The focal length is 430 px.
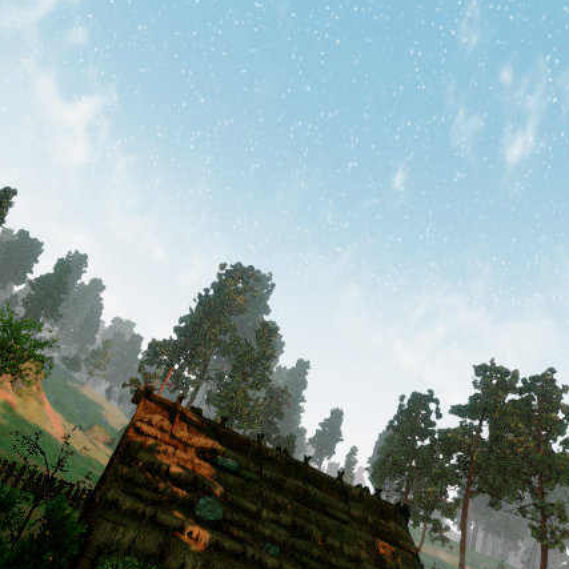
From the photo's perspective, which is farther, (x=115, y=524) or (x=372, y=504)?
(x=372, y=504)

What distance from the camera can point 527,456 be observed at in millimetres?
59252

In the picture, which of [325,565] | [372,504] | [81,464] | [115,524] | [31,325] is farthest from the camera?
[81,464]

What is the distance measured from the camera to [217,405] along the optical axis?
2683 inches

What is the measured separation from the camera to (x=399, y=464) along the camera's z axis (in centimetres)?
5959

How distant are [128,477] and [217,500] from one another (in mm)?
2968

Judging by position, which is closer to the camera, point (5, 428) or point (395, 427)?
point (5, 428)

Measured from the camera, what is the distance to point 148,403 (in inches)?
602

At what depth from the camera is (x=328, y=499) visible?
16044 mm

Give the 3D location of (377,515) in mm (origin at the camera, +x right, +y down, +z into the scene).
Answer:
(3824, 9633, 17156)

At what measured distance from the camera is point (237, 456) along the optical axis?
1529cm

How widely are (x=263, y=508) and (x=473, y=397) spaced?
61434 millimetres

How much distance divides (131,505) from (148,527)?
2.49 feet

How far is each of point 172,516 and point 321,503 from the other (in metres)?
6.72

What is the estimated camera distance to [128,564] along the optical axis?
1018 cm

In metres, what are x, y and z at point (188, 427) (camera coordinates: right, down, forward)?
(-3.67, 5.48, 15.34)

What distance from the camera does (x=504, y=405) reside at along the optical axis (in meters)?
65.8

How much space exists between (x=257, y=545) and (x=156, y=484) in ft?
12.0

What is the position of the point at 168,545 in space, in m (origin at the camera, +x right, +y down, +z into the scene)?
(-3.11, 7.06, 10.39)

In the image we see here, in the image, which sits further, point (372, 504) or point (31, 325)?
point (31, 325)

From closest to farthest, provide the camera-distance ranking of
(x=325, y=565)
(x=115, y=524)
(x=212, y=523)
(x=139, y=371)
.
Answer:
(x=115, y=524), (x=212, y=523), (x=325, y=565), (x=139, y=371)

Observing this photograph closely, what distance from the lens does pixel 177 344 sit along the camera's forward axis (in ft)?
217

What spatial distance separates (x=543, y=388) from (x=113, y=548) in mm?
69360
